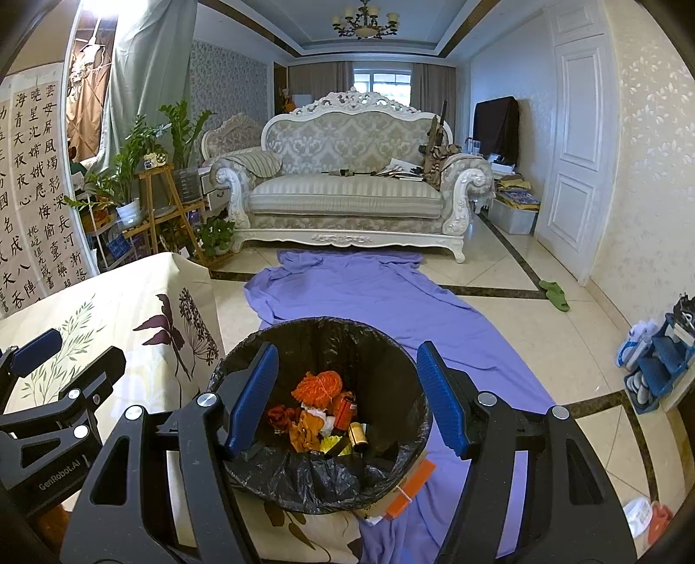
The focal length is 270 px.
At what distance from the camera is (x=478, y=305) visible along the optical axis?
1307 mm

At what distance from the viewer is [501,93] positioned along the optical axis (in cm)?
249.5

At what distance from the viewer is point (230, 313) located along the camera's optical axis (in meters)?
1.27

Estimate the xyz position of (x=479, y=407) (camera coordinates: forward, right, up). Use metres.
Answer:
(0.069, 0.040, -0.039)

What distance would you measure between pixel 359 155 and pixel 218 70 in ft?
8.47

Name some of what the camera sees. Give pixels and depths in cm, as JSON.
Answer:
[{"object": "trash bin", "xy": [322, 477], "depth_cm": 21.5}]

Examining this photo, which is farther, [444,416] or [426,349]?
[426,349]

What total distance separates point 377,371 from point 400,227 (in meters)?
1.38

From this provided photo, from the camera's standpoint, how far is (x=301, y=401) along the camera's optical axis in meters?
0.39

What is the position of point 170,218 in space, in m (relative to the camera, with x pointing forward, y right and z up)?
(1.283, -1.039, 0.359)

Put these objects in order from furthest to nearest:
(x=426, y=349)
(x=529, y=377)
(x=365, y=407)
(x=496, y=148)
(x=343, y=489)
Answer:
1. (x=496, y=148)
2. (x=529, y=377)
3. (x=365, y=407)
4. (x=343, y=489)
5. (x=426, y=349)

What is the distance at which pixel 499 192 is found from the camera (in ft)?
7.24

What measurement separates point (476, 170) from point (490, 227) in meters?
1.09

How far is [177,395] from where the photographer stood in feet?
0.73

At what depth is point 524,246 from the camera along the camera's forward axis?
197.8 centimetres

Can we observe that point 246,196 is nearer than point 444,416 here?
No

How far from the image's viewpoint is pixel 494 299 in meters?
1.35

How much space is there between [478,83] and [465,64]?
2.928ft
